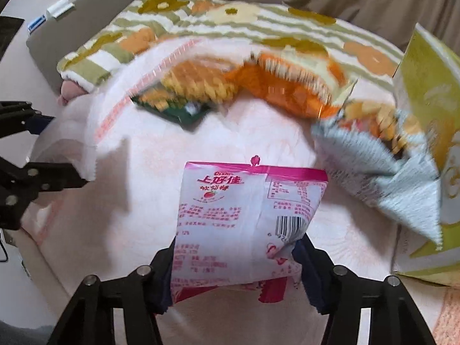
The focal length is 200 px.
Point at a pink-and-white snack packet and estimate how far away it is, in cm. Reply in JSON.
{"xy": [246, 217], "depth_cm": 9.9}
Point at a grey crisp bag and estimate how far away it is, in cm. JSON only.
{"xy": [380, 185], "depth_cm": 9.3}
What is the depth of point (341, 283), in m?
0.064
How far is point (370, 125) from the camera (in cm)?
8.6
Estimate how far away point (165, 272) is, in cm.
7.6
